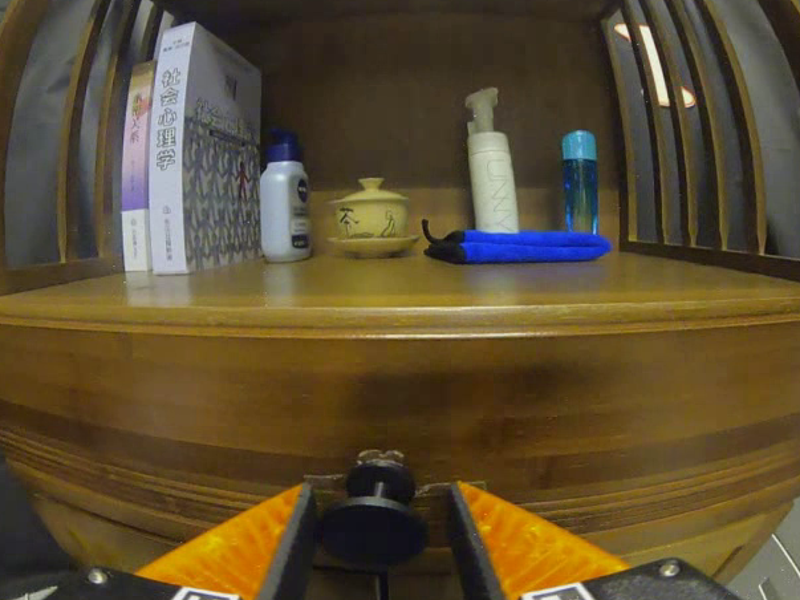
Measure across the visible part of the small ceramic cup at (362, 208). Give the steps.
Actual size ≈ 6.5 cm
Edges: (333, 208), (406, 208)
Size in the image = 406 - 333 = 73 px
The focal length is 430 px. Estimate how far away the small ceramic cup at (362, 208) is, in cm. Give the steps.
Distance = focal length * actual size / size in the image = 430 * 6.5 / 73 = 38.3 cm
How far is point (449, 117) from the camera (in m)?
0.46
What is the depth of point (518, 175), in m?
0.47
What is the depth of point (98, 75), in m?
0.28
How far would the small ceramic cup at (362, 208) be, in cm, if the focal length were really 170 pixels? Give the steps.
Distance = focal length * actual size / size in the image = 170 * 6.5 / 73 = 15.1 cm
